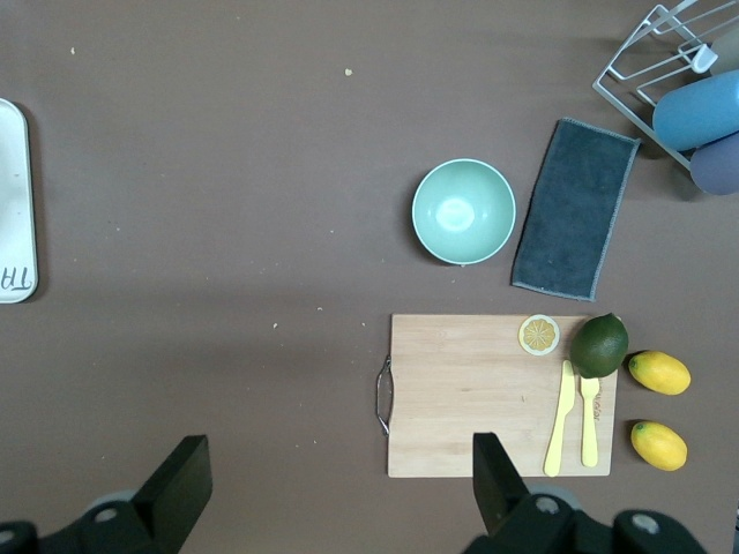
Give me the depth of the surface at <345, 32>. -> 59.0 cm
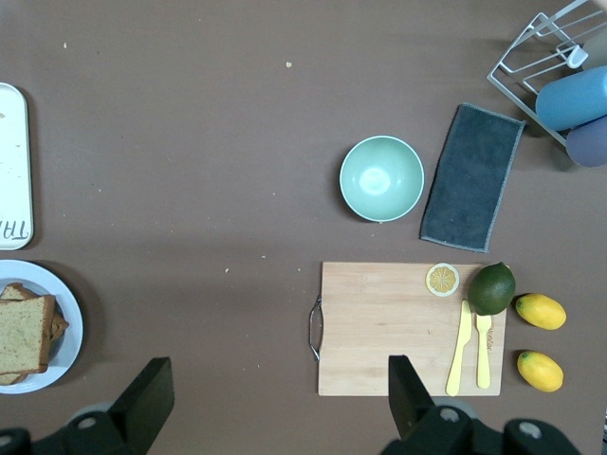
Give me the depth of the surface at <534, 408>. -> 67.0 cm
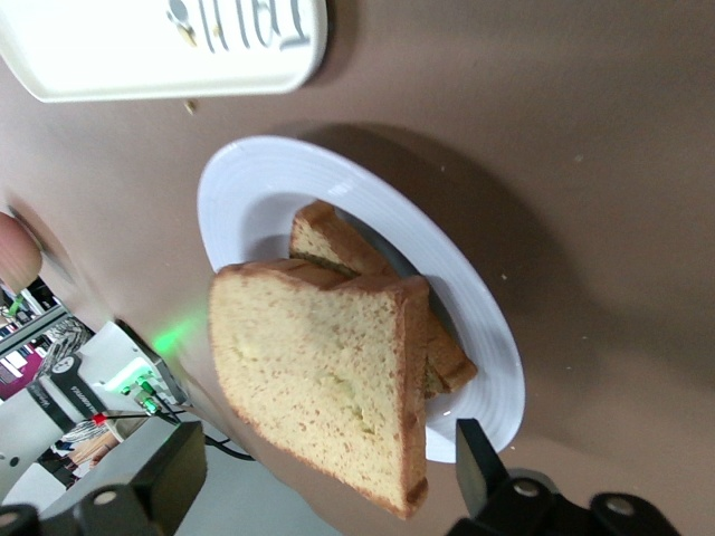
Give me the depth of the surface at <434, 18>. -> 15.1 cm
